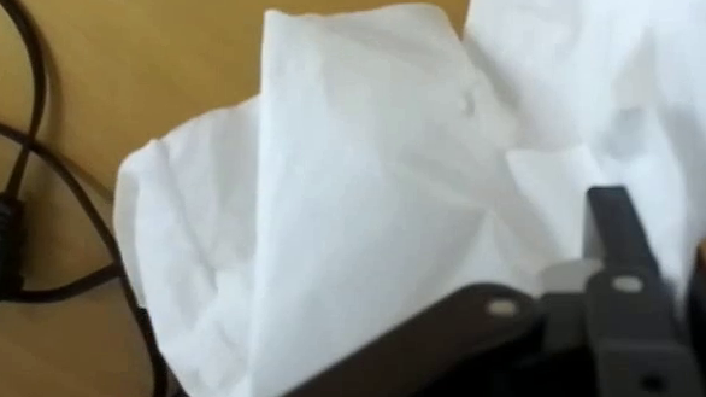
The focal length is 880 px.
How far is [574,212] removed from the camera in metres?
0.160

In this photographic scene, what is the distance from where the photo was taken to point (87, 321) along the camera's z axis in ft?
1.148

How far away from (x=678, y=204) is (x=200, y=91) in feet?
0.628

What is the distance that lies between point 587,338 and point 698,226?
0.045 meters

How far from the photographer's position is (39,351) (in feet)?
1.185

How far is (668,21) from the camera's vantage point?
15.0 centimetres

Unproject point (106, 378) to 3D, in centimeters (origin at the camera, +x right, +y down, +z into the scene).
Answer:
(-9.3, 6.9, 35.9)

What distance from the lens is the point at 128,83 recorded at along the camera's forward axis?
307mm

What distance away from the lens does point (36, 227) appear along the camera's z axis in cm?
33.8

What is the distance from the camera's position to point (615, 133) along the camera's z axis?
15.4 centimetres

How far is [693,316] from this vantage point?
12.0 centimetres

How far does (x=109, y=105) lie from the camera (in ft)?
1.024

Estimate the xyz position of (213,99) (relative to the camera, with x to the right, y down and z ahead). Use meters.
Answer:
(-0.046, -0.033, 0.300)

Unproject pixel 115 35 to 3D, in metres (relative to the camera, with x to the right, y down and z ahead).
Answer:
(-0.078, -0.054, 0.302)
